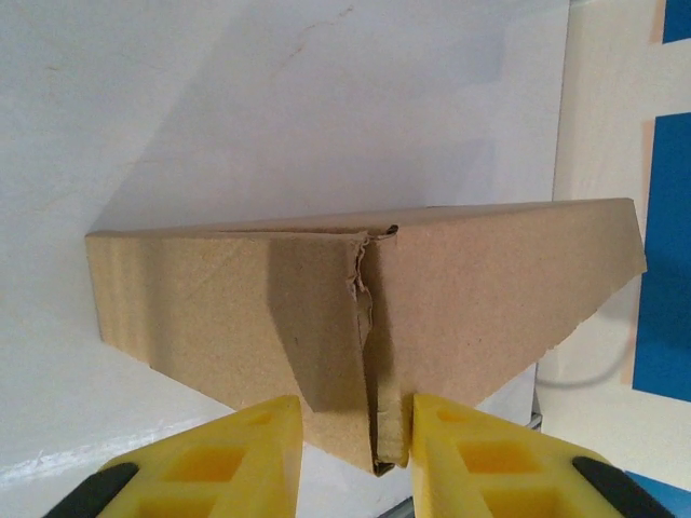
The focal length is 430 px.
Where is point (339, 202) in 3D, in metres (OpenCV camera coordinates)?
(-0.005, -0.040, 0.306)

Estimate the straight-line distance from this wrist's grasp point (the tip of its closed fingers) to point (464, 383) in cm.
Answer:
3.3

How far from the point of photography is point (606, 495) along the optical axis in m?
0.06

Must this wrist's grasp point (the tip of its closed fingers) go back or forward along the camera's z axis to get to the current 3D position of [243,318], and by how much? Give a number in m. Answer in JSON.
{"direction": "forward", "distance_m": 0.019}

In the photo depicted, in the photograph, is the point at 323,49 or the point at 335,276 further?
the point at 323,49

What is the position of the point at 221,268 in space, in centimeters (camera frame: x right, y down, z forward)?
(-3.4, 0.3, 11.5)

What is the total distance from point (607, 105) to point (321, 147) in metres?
0.61

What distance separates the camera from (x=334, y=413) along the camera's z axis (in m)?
0.09

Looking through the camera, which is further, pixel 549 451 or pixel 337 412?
pixel 337 412

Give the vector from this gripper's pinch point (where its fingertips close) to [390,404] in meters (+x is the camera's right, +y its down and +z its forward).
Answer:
(0.008, -0.005, -0.005)

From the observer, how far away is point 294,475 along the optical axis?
86 mm

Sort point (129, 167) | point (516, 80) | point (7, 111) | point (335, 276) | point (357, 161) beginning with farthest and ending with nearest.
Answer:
point (516, 80), point (357, 161), point (129, 167), point (7, 111), point (335, 276)

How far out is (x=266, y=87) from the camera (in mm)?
252

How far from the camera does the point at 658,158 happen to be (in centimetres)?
63.6

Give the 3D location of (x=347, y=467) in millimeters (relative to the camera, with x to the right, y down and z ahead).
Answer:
(1, 164, 331)

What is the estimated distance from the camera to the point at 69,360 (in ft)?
0.60

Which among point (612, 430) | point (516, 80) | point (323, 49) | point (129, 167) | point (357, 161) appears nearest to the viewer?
point (129, 167)

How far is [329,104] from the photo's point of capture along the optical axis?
0.29 m

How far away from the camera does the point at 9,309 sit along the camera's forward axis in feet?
0.54

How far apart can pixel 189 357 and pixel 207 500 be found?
86 millimetres

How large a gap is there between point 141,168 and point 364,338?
16.4 cm

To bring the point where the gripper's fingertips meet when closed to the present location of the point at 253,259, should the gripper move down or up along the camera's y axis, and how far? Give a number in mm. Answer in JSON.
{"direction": "up", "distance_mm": 35}

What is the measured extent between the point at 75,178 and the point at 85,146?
1.5 centimetres

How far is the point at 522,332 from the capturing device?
5.40 inches

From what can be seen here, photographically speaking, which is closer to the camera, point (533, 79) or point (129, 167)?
point (129, 167)

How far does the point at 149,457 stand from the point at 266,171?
0.21 m
